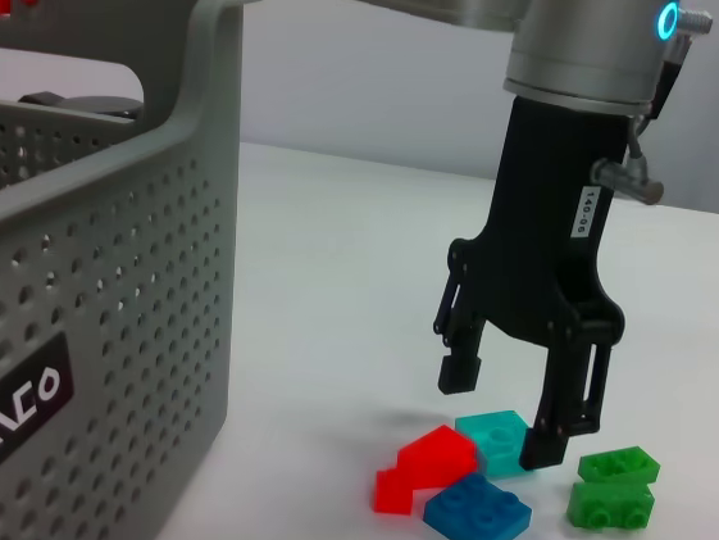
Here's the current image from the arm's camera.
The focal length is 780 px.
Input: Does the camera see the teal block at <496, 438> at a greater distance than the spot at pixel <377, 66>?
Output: No.
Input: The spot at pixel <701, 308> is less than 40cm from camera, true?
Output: No.
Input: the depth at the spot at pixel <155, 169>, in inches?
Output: Around 9.6in.
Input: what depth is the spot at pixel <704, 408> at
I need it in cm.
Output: Around 41.5cm.
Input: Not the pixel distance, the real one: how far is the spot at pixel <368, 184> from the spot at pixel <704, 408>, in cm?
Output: Around 40.5cm.
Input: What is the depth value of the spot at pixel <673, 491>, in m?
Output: Around 0.349m.
